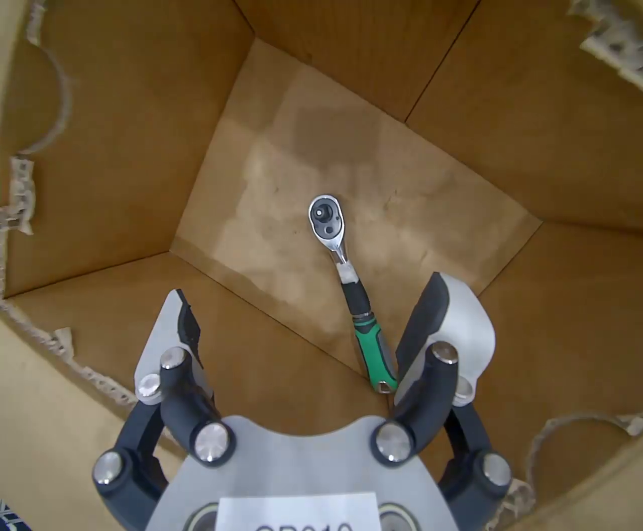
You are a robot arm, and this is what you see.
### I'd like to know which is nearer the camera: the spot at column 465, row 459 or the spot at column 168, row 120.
spot at column 465, row 459

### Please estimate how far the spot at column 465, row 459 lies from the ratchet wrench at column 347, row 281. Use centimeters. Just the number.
16.0

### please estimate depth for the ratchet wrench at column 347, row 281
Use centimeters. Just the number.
22.2

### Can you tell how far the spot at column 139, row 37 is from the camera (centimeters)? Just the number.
11.6

